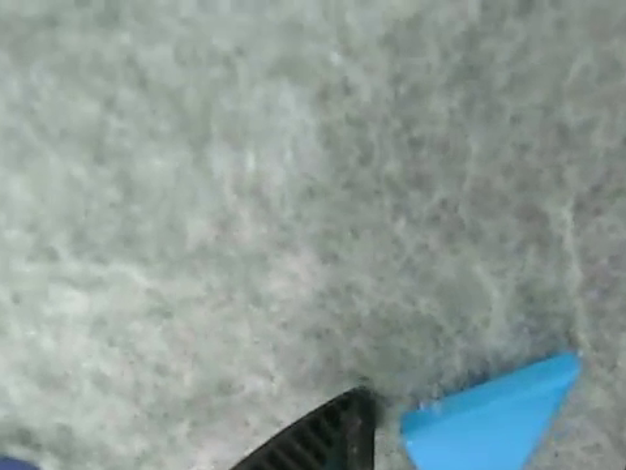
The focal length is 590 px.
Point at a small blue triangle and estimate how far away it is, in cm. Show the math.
Position in the image: (487, 434)
Edges: (435, 402), (528, 456)
Size in the image = √((528 − 435)² + (456 − 402)²) = 108 px
Actual size ≈ 2.0 cm
Distance from the camera = focal length × actual size / size in the image = 590 × 2.0 / 108 = 10.9 cm
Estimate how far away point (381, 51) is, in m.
0.092
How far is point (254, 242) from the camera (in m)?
0.106
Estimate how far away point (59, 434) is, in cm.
12.5
